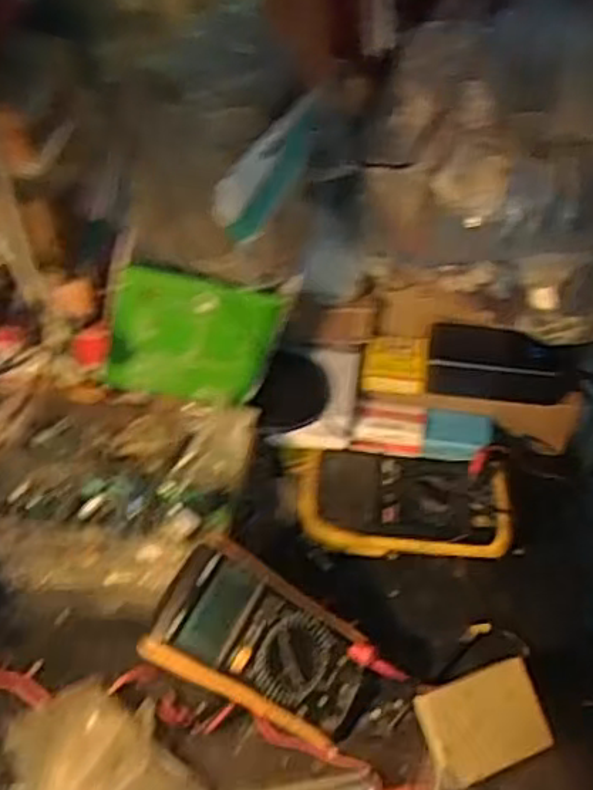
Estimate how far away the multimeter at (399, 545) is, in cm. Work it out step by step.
Edges: (293, 502), (513, 514)
Real span ≈ 20.3 cm
Span in pixels = √((513 − 293)² + (514 − 502)²) = 220 px
Focal length ≈ 810 px
Distance from the camera = focal length × real span ÷ span in pixels = 810 × 20.3 ÷ 220 = 74.7 cm
